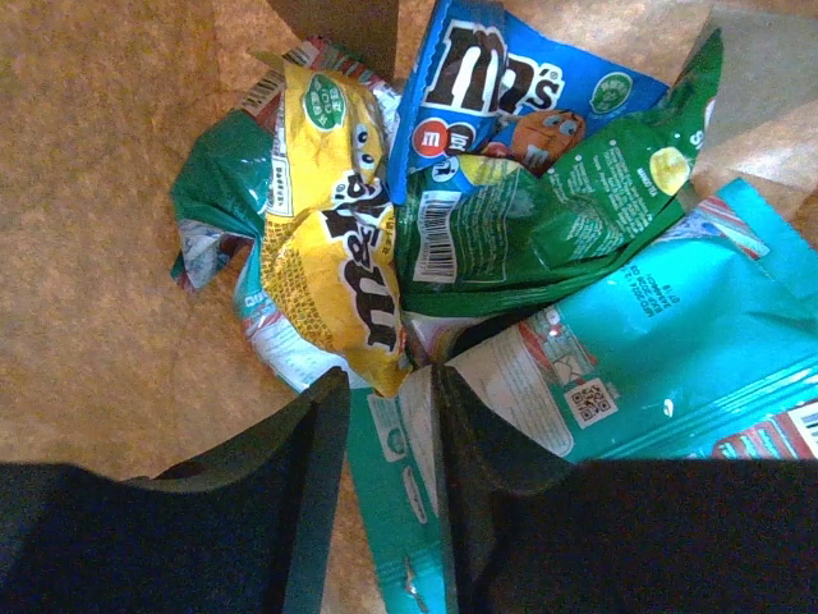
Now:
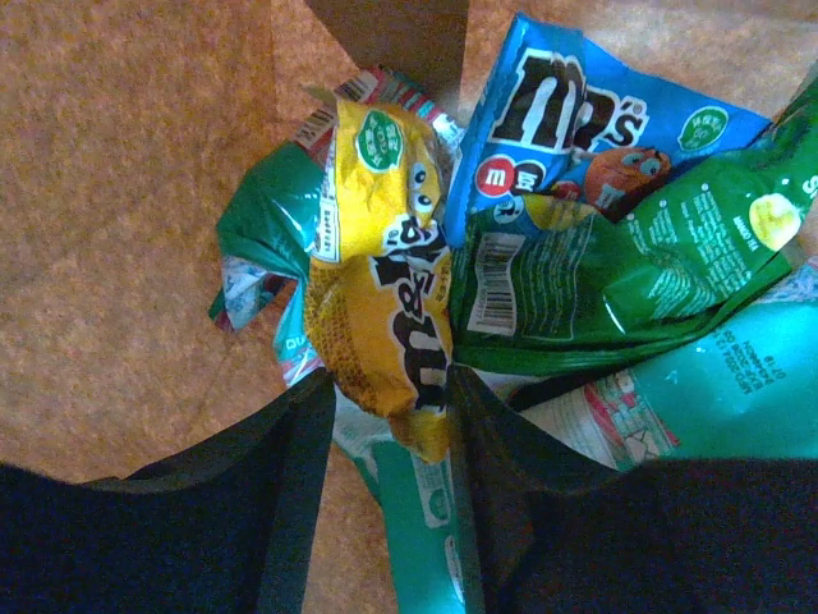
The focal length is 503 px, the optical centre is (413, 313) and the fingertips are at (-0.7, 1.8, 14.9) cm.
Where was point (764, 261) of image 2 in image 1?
[663, 205]
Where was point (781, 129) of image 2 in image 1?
[674, 92]
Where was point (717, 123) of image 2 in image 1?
[623, 87]
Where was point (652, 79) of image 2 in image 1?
[565, 48]
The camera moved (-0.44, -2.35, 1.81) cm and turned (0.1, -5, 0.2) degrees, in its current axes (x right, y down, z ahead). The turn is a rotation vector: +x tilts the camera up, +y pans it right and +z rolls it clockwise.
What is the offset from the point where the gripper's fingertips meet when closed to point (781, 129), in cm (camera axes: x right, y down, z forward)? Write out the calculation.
Match in image 1: (674, 92)
Lens distortion: small
With the camera's turn undone = (674, 92) rotated by (-0.1, 5, -0.2) degrees = (731, 81)
Parallax in x = 731 - 781 = -50 px
Pixels from centre = 731 - 413 = 318 px
Depth = (focal length · move right - pixels from centre · move ahead) / parallax = (503 · (-0.44) - 318 · 1.81) / (-50) = (-221.32 - 575.58) / (-50) = -796.9 / (-50) = 15.9 cm
Right of the camera ≈ 11.8 cm
Down from the camera ≈ -5.9 cm
Offset = (right, down, depth) - fingertips = (11.8, -5.9, 15.9) - (-0.7, 1.8, 14.9) = (12.5, -7.7, 1.0) cm
Is that point where the fingertips would close? no
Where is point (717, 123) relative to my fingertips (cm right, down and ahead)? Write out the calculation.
Match in image 1: (623, 87)
Lens distortion: small
With the camera's turn undone = (623, 87) rotated by (-0.1, 5, -0.2) degrees = (676, 78)
Parallax in y = 78 - 123 = -45 px
Pixels from centre = 78 - 313 = -235 px
Depth = (focal length · move down - pixels from centre · move ahead) / parallax = (503 · (-2.35) - (-235) · 1.81) / (-45) = (-1182.05 - (-425.35)) / (-45) = -756.7 / (-45) = 16.8 cm
Right of the camera ≈ 10.3 cm
Down from the camera ≈ -6.4 cm
Offset = (right, down, depth) - fingertips = (10.3, -6.4, 16.8) - (-0.7, 1.8, 14.9) = (11.0, -8.2, 1.9) cm
Is that point where the fingertips would close? no
